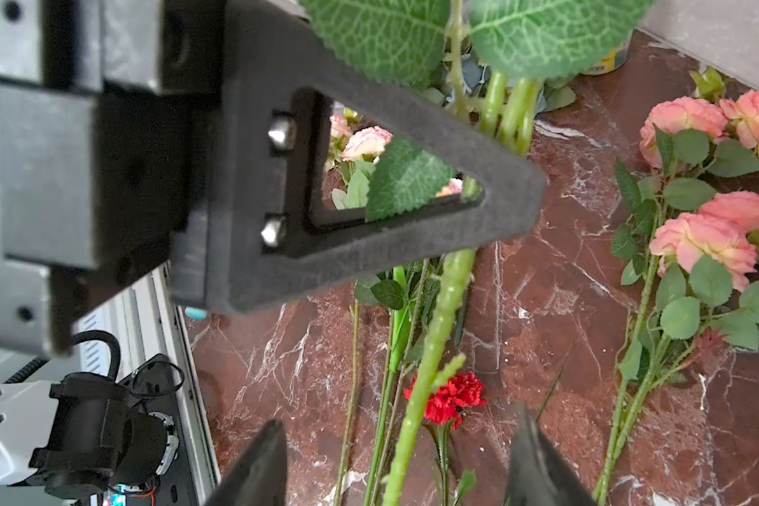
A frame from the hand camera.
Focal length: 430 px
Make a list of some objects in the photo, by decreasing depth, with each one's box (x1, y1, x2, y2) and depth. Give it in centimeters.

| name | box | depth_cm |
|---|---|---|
| pink artificial flower | [640, 97, 727, 169] | 43.5 |
| red carnation flower | [405, 372, 487, 430] | 38.5 |
| pink artificial flower | [650, 213, 756, 292] | 37.1 |

